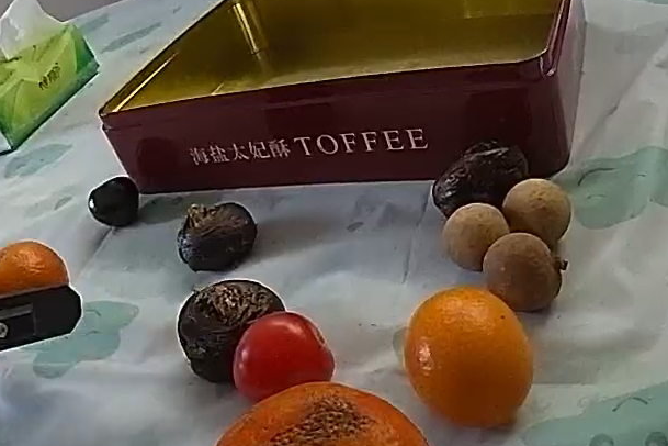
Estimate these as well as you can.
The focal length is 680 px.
- To slide the small orange at (465, 352) horizontally in the image until it touches the red tomato at (282, 352), which way does the small orange at (465, 352) move, right or left?
- left
- After a left-right mirror of this image, would the small orange at (465, 352) sit in the right or left half?
- left
- Does moving the dark wrinkled fruit at (215, 318) to the image centre require decreasing its x-coordinate?
- no
